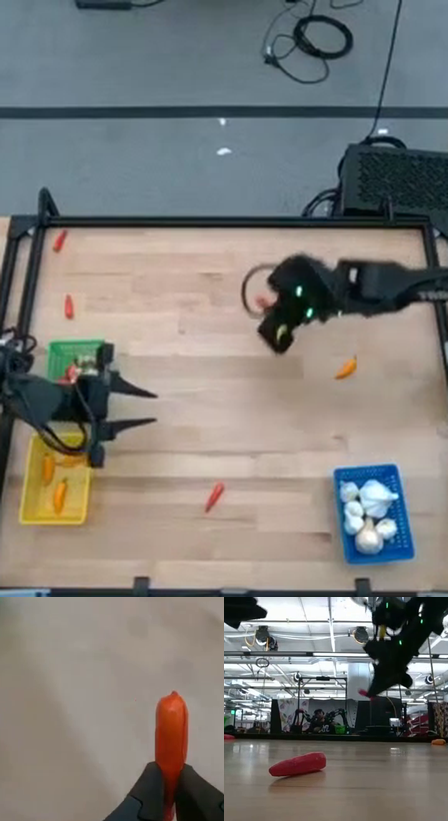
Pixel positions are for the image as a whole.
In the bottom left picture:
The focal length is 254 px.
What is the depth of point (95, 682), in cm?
25.7
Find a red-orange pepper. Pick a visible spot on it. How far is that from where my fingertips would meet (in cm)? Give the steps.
Where the fingertips would meet: at (174, 774), depth ≈ 10.9 cm
Red-orange pepper: at (171, 745), depth ≈ 9.6 cm
Forward = object depth - fingertip depth = 9.6 - 10.9 = -1.3 cm
Right of the fingertips ≈ -0.3 cm
Down from the fingertips ≈ -1.3 cm
Straight-line distance = sqrt(forward^2 + right^2 + down^2) = sqrt((-1.3)^2 + (-0.3)^2 + (-1.3)^2) = 1.9 cm
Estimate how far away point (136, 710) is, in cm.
24.2
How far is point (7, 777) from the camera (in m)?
0.242
